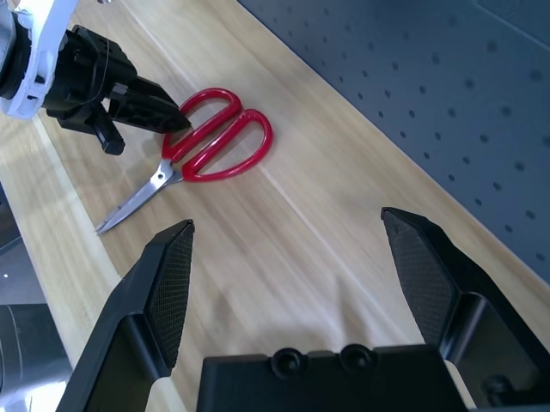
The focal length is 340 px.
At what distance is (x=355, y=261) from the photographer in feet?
0.811

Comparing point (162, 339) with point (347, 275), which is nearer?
point (162, 339)

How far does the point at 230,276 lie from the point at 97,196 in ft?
0.433

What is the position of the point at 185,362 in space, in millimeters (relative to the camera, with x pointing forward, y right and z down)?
(228, -58, 106)

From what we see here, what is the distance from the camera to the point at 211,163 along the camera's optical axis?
11.05 inches

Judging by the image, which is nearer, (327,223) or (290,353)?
(290,353)

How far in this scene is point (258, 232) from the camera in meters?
0.259

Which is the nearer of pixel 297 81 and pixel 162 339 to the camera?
pixel 162 339

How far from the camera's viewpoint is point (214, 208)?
0.878 feet

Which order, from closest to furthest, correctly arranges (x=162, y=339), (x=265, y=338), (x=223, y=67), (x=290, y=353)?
1. (x=290, y=353)
2. (x=162, y=339)
3. (x=265, y=338)
4. (x=223, y=67)

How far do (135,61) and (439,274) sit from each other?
33.6 centimetres

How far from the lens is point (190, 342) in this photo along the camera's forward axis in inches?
9.16

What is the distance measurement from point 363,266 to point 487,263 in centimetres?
8.5

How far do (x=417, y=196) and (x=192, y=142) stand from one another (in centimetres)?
18.4

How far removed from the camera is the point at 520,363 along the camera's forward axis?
6.7cm

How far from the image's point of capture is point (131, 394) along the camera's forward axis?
7.9 centimetres

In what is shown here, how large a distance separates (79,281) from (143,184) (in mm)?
88

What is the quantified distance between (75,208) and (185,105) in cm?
12.5

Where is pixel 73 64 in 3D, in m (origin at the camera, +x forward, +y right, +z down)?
(0.199, -0.118, -0.084)

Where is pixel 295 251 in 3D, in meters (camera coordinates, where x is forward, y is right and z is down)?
(0.252, 0.018, 0.034)

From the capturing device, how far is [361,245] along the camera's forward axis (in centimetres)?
25.2

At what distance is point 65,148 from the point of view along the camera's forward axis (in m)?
0.296

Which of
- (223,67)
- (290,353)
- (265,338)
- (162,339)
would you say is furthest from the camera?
(223,67)
